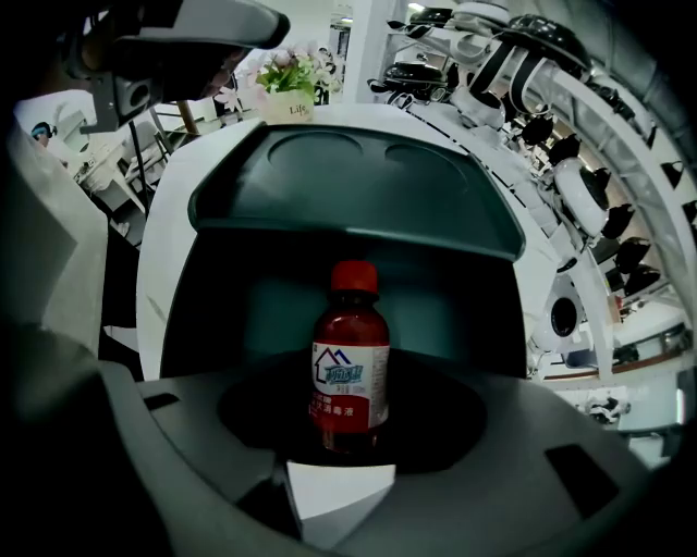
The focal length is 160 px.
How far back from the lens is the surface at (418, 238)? Looks like 10.0 centimeters.
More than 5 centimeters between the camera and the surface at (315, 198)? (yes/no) yes
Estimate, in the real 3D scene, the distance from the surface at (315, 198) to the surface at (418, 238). Estimated: 7.3 centimeters.
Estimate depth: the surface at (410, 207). 10.8 centimeters.
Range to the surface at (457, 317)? Around 13.6 centimeters.
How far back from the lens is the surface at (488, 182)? About 12.1 centimeters from the camera.
